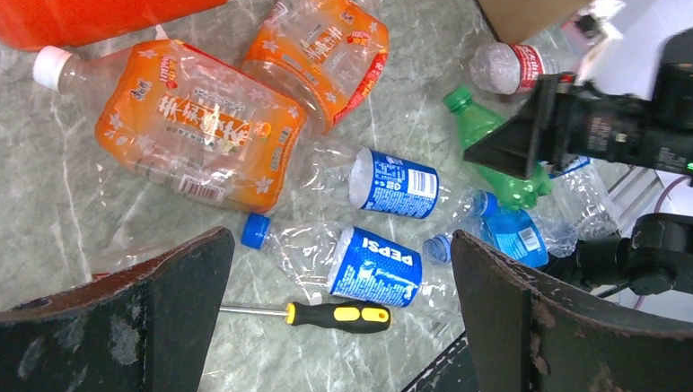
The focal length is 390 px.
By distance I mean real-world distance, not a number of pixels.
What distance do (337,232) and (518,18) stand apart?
0.40 meters

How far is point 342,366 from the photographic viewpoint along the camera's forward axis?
1.228ft

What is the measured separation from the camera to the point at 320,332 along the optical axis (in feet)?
1.22

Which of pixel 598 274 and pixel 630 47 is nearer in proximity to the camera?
pixel 598 274

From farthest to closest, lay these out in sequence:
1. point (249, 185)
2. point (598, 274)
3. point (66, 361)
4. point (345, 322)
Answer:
point (598, 274) → point (345, 322) → point (249, 185) → point (66, 361)

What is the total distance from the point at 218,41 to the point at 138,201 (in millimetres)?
174

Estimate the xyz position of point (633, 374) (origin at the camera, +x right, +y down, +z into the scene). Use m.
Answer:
(0.040, 0.025, 0.053)

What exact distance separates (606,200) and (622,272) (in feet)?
0.55

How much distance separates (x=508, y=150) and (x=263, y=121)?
0.24m

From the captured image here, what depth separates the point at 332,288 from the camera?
0.36 metres

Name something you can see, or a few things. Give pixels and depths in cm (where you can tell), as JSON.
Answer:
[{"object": "yellow-handled screwdriver", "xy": [337, 314], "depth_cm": 35.6}, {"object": "clear Pepsi bottle", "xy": [372, 266]}]

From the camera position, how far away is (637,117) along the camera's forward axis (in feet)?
1.08

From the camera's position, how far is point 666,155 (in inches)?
12.58

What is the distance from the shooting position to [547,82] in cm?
33.7

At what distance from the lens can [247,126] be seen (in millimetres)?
306

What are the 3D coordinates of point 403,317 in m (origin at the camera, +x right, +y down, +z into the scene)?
(0.061, 0.129, 0.413)

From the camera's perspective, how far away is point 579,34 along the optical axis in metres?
0.35

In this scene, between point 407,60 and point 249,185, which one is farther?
point 407,60
